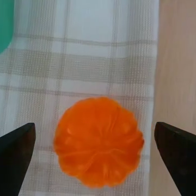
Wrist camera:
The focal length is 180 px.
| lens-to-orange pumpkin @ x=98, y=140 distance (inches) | 4 |
